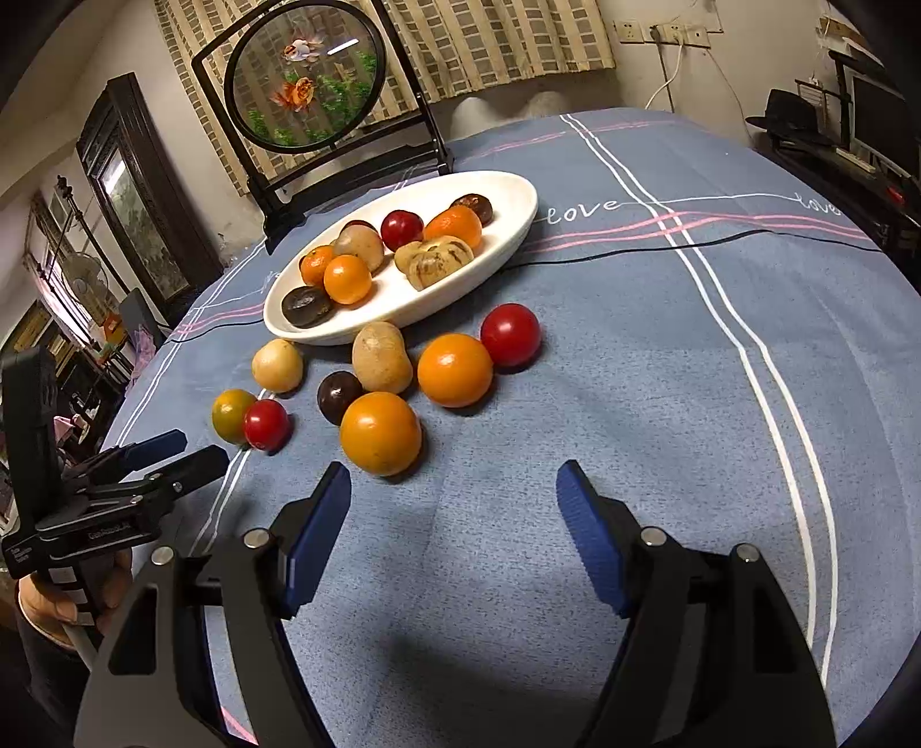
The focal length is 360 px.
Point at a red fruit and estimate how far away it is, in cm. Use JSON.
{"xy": [510, 335], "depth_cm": 16.6}
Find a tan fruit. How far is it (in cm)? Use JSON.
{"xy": [382, 357], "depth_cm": 17.7}
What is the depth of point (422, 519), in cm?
13.9
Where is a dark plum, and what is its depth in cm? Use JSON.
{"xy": [338, 396], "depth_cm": 18.1}
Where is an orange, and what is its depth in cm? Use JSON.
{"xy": [379, 432], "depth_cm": 14.1}
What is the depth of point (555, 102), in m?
0.84
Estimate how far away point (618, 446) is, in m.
0.13
